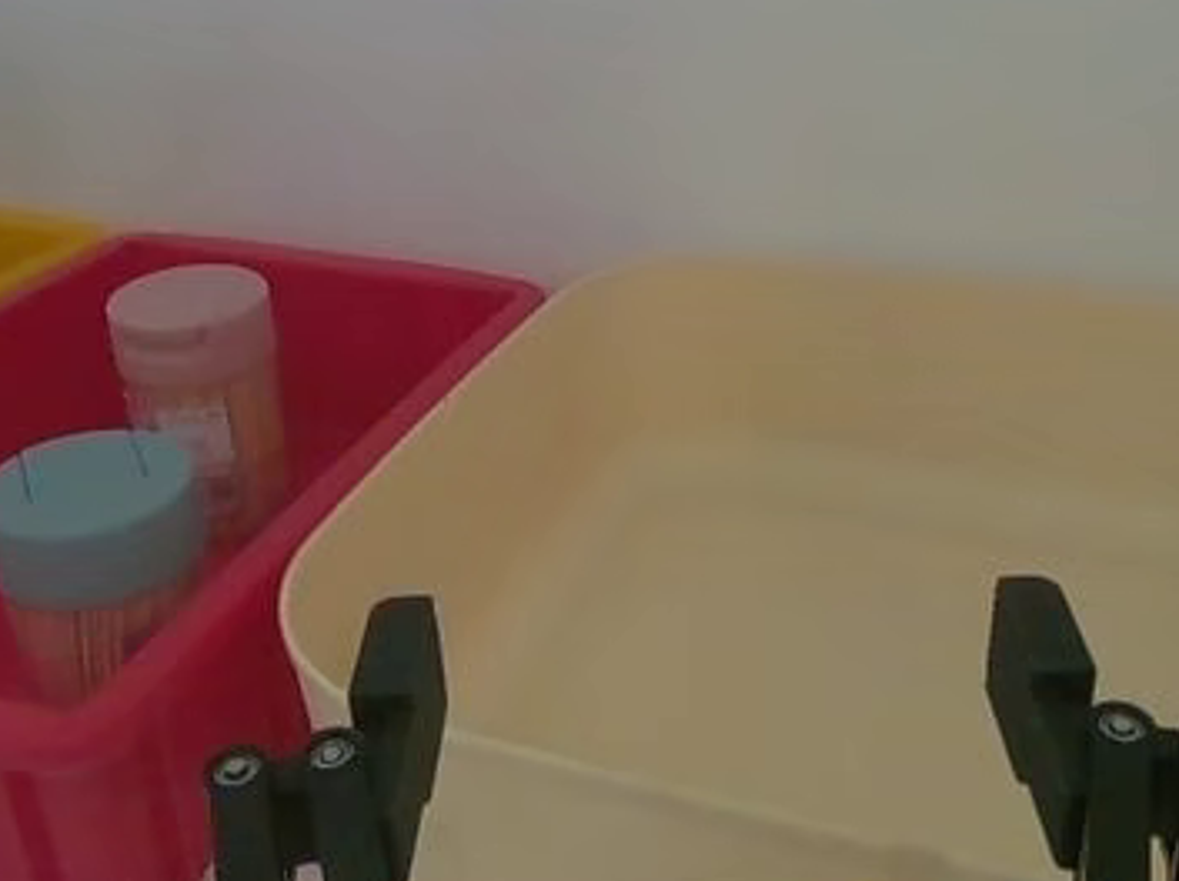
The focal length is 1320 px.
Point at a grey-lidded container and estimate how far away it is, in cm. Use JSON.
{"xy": [91, 518], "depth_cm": 30.3}
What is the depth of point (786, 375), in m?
0.466
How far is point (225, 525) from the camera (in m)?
0.429
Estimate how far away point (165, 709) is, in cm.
27.4
